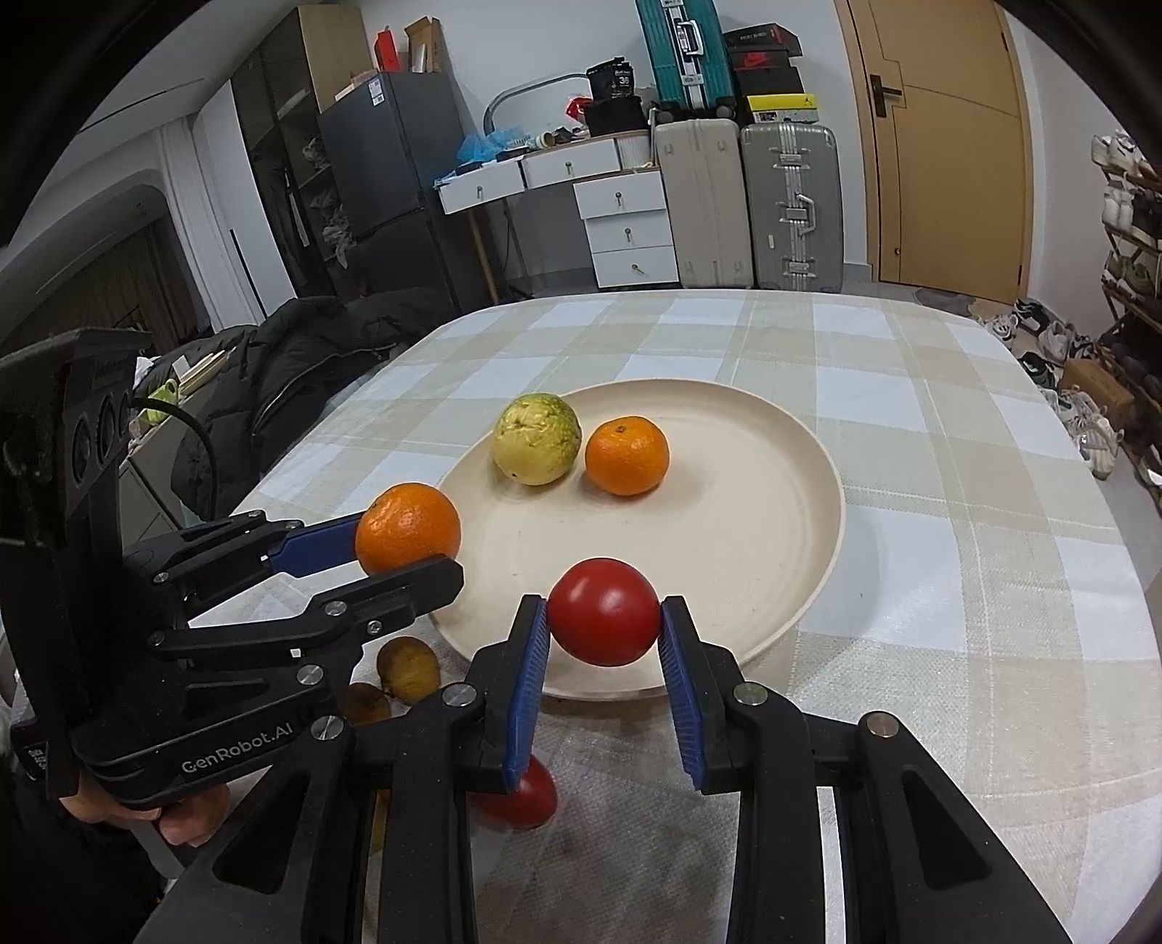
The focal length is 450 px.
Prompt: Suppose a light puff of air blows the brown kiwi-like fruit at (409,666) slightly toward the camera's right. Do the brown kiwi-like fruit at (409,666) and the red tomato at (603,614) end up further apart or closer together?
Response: closer together

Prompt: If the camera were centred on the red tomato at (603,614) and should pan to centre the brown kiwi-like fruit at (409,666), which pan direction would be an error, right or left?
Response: right

